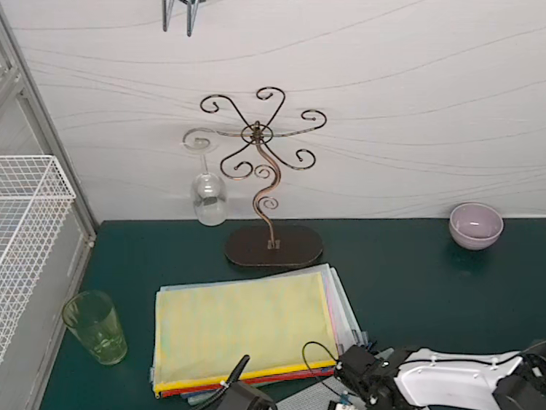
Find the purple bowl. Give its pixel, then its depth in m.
(474, 226), 1.202 m
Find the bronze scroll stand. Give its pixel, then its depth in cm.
(252, 248), 118.0 cm
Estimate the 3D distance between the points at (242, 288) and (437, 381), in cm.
57.9
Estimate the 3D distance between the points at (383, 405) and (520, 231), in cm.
61.4
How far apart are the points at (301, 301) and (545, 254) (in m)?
0.566
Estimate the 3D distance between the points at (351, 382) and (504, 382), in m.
0.295
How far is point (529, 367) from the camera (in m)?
0.575
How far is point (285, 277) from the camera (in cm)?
113.0
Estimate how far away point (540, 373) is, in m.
0.585
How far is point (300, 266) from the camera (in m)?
1.145
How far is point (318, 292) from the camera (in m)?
1.113
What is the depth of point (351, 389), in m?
0.820
